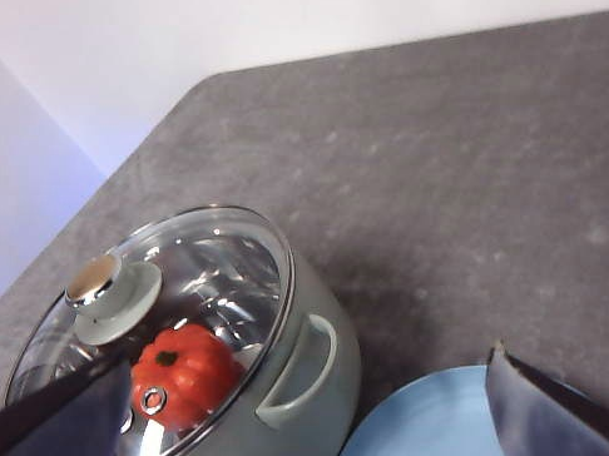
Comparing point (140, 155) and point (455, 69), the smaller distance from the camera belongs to point (455, 69).
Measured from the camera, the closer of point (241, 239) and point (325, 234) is point (241, 239).
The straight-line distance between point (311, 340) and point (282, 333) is 0.9 inches.
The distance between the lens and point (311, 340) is 14.1 inches.
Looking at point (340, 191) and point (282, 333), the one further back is point (340, 191).
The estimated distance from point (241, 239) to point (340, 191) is 8.7 inches.
